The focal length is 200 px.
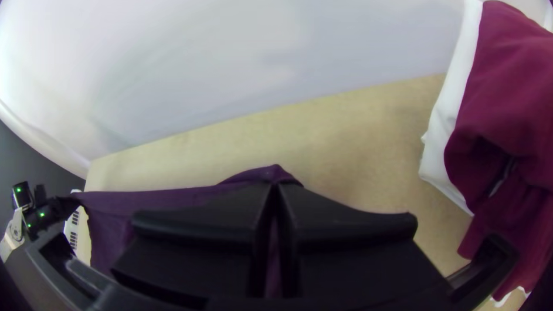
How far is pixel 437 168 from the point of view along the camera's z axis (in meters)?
0.099

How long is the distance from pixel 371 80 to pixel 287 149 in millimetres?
196

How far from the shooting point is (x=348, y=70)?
0.271m

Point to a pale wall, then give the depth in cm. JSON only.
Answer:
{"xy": [229, 56], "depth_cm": 25.9}

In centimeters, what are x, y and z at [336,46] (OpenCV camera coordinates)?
(8.3, -14.6, 23.5)

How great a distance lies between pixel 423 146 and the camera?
148 millimetres

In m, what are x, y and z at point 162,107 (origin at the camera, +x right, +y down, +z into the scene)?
(-0.237, -0.094, 0.360)

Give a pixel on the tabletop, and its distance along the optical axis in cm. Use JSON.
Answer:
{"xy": [359, 125], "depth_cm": 18.4}

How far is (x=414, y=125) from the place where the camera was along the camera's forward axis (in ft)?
0.520

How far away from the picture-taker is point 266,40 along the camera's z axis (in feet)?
0.770

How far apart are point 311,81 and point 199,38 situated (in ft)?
0.599

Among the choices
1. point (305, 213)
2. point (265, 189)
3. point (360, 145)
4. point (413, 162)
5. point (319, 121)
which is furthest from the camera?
point (319, 121)

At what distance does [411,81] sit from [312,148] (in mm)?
136

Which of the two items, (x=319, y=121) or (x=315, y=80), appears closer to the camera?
(x=319, y=121)

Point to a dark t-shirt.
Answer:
(153, 198)

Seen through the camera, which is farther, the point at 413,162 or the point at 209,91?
the point at 209,91

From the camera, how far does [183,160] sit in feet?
0.872

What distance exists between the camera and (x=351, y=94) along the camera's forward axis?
0.655 ft

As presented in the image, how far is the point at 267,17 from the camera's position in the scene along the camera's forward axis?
0.667 feet

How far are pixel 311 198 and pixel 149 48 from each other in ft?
1.033
